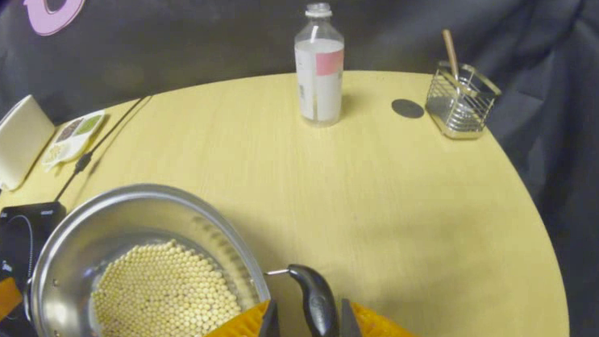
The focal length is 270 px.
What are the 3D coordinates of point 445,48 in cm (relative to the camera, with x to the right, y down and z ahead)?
(29.7, -30.0, 42.8)

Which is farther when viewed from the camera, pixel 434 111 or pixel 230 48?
pixel 230 48

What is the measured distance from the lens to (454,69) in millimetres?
326

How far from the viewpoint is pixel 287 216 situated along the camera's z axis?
27.3cm

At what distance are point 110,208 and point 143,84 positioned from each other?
0.393 m

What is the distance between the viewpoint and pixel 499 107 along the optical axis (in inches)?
21.16

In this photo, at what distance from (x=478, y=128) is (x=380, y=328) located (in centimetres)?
37.3

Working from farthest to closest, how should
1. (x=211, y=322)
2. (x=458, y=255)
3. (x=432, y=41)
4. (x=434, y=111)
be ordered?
1. (x=432, y=41)
2. (x=434, y=111)
3. (x=458, y=255)
4. (x=211, y=322)

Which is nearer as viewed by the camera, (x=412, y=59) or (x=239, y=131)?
(x=239, y=131)

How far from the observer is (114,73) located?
1.355 ft

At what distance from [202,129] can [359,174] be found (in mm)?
251

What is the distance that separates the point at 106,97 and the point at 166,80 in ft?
0.566

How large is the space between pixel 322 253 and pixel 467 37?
547 millimetres

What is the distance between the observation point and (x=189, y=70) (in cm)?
45.8

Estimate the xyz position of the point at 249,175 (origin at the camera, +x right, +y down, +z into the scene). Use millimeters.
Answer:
(-62, 9, 316)

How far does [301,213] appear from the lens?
275 millimetres

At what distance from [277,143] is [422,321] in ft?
0.985

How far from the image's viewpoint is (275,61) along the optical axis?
18.43 inches

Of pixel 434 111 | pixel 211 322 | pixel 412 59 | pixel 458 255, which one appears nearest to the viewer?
pixel 211 322

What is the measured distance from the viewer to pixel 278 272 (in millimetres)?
228

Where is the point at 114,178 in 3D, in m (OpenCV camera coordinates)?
(-0.288, 0.007, 0.329)

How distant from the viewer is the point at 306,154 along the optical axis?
1.100 feet

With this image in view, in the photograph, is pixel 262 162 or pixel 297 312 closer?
pixel 297 312
